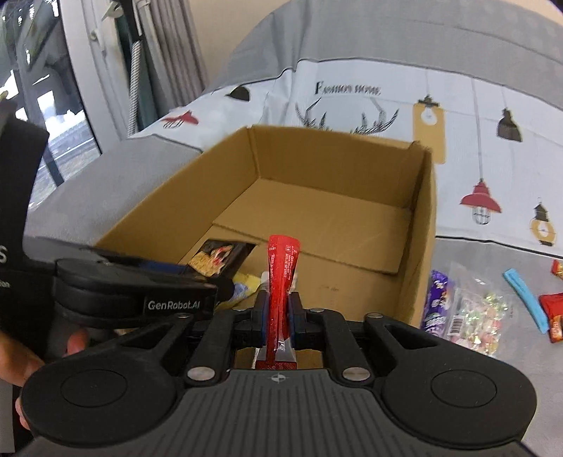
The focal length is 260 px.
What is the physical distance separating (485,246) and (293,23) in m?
0.606

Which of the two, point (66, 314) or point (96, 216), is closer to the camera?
point (66, 314)

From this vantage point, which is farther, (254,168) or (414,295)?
(254,168)

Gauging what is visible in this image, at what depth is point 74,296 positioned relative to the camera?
0.086m

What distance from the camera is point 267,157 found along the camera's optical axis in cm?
41.3

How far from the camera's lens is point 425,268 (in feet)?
0.523

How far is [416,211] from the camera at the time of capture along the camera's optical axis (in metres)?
0.300

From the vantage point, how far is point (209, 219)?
0.371 m

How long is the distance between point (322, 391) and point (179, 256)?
0.314 metres

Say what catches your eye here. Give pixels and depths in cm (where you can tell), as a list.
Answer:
- window [53, 116]
- blue stick [526, 299]
- thin red stick pack [280, 281]: 15.1 cm

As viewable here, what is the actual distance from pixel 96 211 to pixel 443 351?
13.38 inches

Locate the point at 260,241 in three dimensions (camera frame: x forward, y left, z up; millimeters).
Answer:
(346, 27, -3)

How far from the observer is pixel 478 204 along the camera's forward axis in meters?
0.330

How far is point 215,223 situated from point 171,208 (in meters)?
0.082

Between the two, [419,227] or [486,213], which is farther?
[486,213]

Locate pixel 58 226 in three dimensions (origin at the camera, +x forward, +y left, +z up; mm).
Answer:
(232, 266, 15)

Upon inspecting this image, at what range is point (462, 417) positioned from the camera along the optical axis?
0.036 meters

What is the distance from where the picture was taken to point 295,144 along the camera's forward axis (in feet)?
1.222
